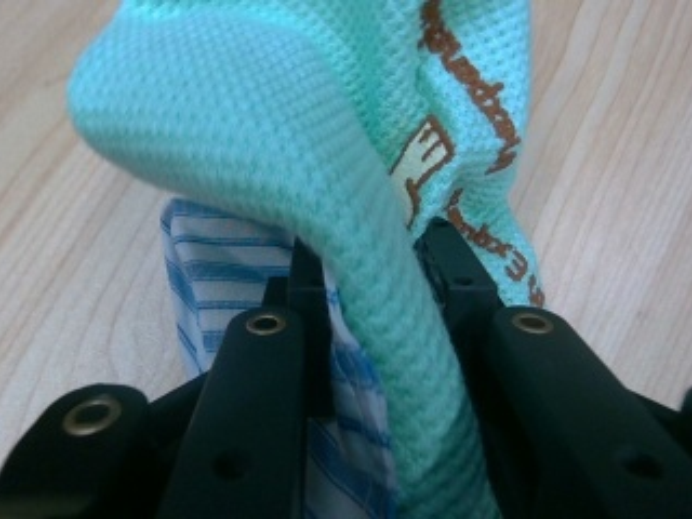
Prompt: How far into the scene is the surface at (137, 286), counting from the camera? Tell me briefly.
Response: About 5.3 inches.

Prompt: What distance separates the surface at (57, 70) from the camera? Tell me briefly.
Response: Somewhere near 6.1 inches.

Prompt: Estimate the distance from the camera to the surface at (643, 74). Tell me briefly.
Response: About 6.1 inches.

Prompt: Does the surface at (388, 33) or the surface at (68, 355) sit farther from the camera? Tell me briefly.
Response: Looks like the surface at (68, 355).

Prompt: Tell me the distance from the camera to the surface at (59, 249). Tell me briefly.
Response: About 5.4 inches.

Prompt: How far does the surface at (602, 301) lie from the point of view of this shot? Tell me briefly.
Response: I'd say 5.3 inches.

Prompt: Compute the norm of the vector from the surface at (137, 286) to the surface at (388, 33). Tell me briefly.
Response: Around 3.8 inches.

